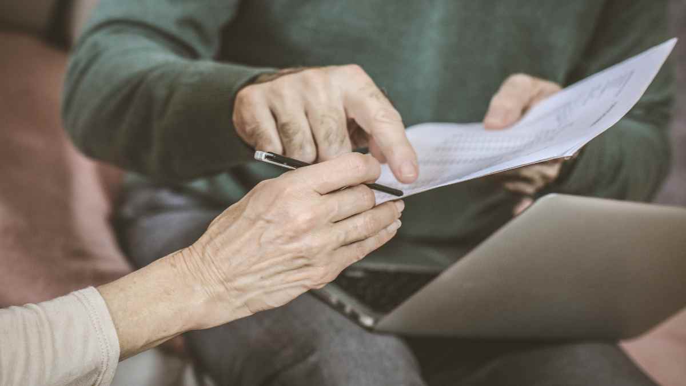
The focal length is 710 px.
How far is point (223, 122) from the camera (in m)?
0.75
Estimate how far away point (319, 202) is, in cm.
59.4
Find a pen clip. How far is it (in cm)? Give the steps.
Position in the image: (271, 159)
Opposite edges: (255, 153), (294, 169)
Size in the image = √((294 - 255)² + (169 - 153)²) = 42 px
Real size ≈ 3.6 cm
Distance = focal length × real size / size in the image = 710 × 3.6 / 42 = 60.9 cm
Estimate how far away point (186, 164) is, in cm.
83.9
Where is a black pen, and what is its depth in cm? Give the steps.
Position in the image: (302, 164)
Opposite edges: (255, 153), (402, 194)
Size in the image = √((402 - 255)² + (194 - 153)²) = 153 px
Real size ≈ 13.1 cm
Distance = focal length × real size / size in the image = 710 × 13.1 / 153 = 60.8 cm
